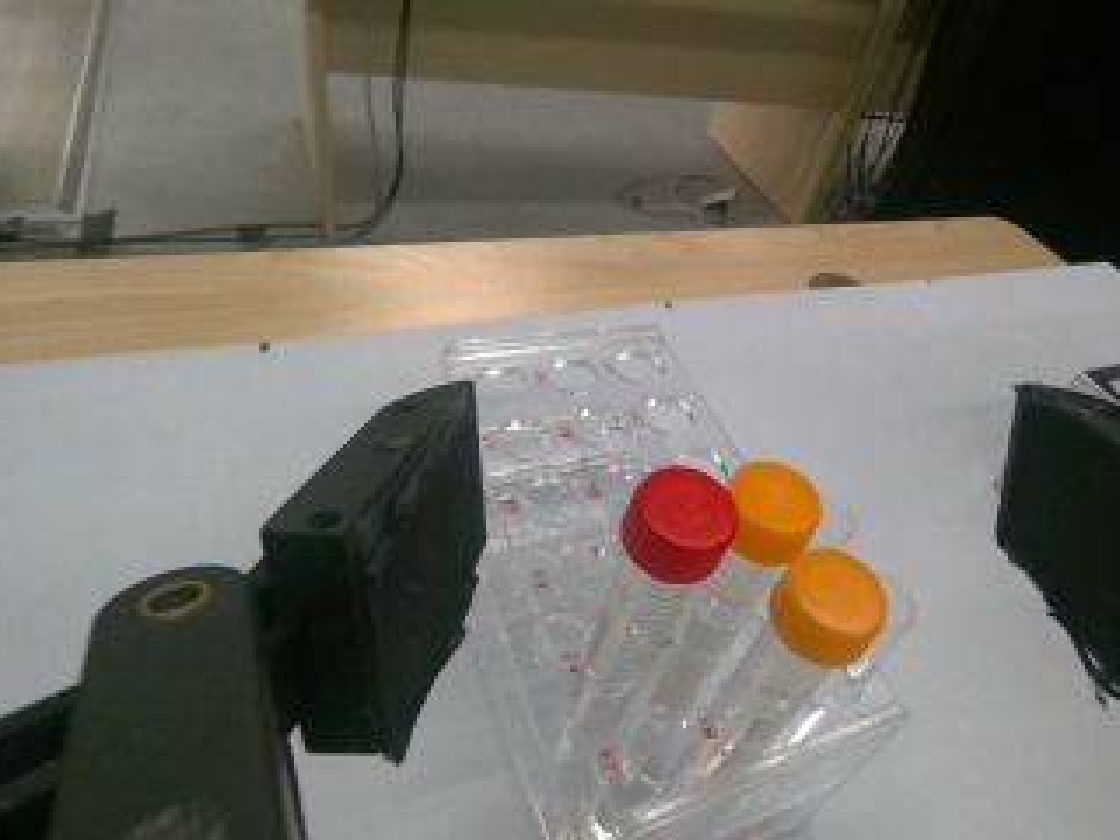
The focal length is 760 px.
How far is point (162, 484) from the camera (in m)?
0.27
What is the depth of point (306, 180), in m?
1.70
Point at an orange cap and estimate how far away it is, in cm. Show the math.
Pixel: (827, 603)
Edges: (796, 654), (858, 560)
Span in the image = sqrt((858 - 796)**2 + (654 - 560)**2) = 113 px
True span ~ 2.2 cm
Depth = focal length * true span / span in the image = 760 * 2.2 / 113 = 14.8 cm
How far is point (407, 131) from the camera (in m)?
1.97
